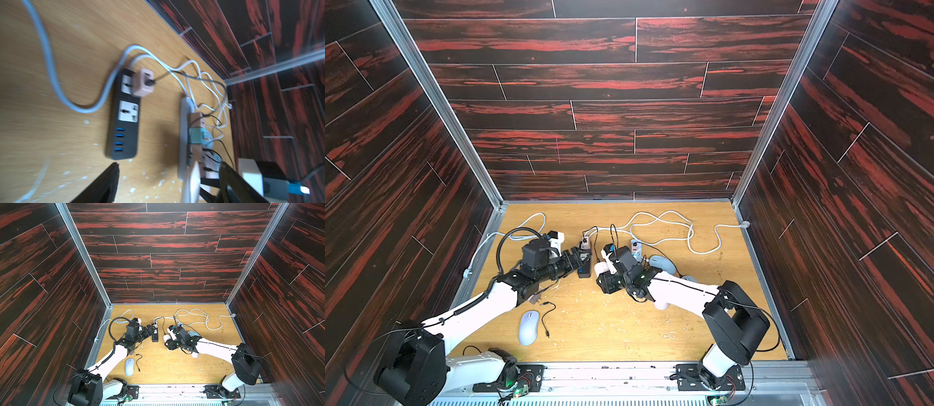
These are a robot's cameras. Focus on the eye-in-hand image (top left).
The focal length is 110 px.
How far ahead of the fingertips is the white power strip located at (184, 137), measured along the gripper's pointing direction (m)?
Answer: About 0.189 m.
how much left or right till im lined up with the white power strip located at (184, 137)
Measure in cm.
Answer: 5.3 cm to the right, roughly.
